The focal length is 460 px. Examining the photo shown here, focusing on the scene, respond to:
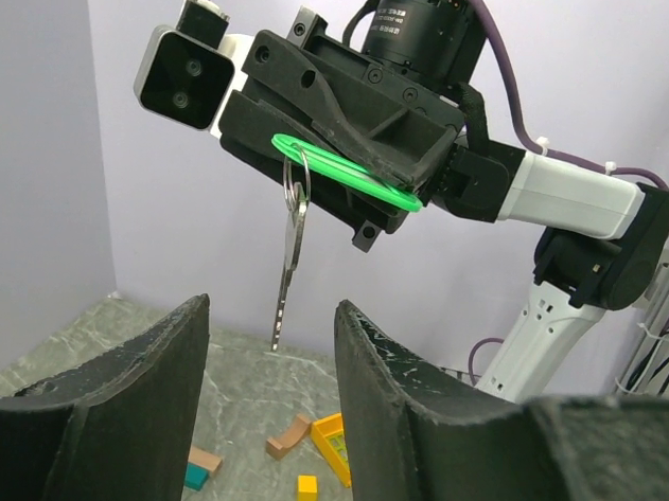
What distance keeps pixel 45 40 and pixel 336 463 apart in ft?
2.632

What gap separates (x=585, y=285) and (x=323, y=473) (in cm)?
42.1

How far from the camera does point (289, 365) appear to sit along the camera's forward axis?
33.39 inches

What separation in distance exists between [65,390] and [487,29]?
0.299 m

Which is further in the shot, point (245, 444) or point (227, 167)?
point (227, 167)

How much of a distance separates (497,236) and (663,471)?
0.782 meters

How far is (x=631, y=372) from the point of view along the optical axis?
2.561 feet

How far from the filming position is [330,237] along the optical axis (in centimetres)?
84.2

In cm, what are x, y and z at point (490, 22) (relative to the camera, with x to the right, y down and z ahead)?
(9.3, -13.7, 28.5)

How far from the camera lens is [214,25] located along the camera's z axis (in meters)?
0.229

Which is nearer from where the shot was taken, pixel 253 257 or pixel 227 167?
pixel 227 167

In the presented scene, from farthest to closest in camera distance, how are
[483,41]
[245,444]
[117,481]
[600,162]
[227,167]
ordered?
1. [227,167]
2. [600,162]
3. [245,444]
4. [483,41]
5. [117,481]

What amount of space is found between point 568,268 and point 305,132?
39.5 cm

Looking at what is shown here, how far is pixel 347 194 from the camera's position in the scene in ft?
0.721

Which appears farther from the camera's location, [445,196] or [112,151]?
[112,151]

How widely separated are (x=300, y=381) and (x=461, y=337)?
0.306m

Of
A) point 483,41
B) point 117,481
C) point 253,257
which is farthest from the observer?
point 253,257

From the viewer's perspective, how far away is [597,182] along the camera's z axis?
40.5 centimetres

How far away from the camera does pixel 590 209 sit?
41.5 centimetres

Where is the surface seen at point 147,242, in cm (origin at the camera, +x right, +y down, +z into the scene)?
(-39.5, -1.8, 93.2)

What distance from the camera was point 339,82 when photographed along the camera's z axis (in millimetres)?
207

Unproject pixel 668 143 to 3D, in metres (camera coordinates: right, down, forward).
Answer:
(0.477, -0.154, 0.704)

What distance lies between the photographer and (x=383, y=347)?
10.3 cm
